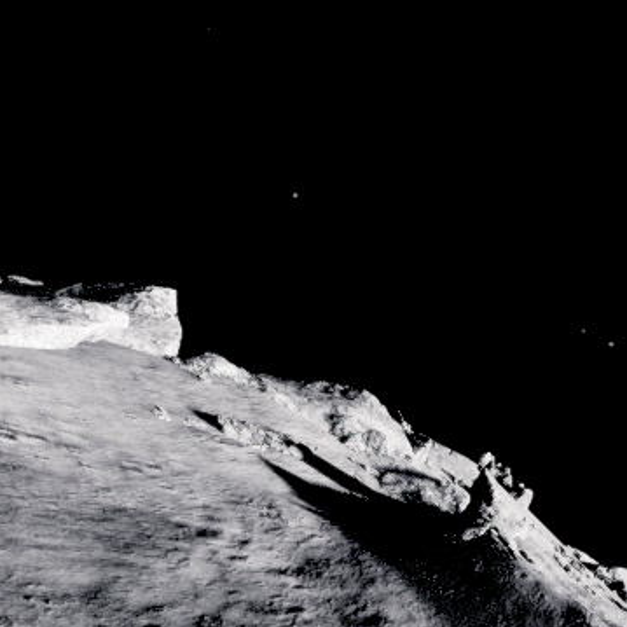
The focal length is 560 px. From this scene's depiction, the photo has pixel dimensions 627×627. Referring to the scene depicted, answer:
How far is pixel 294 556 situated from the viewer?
18467 millimetres

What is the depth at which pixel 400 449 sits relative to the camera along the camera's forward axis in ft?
150

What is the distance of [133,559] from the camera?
44.1ft

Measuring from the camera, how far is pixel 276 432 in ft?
118

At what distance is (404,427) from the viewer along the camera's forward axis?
5249cm

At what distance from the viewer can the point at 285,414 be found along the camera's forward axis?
41.6 m

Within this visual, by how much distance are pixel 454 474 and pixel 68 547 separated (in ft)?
154

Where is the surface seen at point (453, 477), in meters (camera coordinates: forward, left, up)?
(51.83, -13.82, -16.45)

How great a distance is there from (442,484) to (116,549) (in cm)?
2961

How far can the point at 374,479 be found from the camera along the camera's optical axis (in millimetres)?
36770

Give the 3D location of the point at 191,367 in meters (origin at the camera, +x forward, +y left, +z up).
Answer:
(41.79, 8.43, -4.38)

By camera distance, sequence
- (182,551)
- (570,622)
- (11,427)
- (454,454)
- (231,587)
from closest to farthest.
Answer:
1. (231,587)
2. (182,551)
3. (570,622)
4. (11,427)
5. (454,454)

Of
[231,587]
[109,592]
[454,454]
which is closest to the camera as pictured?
[109,592]

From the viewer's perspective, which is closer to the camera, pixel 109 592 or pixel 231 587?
pixel 109 592

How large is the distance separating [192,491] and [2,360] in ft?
35.5

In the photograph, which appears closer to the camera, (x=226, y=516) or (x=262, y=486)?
(x=226, y=516)

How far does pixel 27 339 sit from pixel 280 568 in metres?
19.3

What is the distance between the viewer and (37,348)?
99.8 feet

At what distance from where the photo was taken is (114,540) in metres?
14.2

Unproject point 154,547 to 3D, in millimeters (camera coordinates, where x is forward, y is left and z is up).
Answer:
(14715, 4117, -6292)

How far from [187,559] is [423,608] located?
7.62m

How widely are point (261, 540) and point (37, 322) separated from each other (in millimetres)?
19042

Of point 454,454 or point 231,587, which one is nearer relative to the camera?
point 231,587
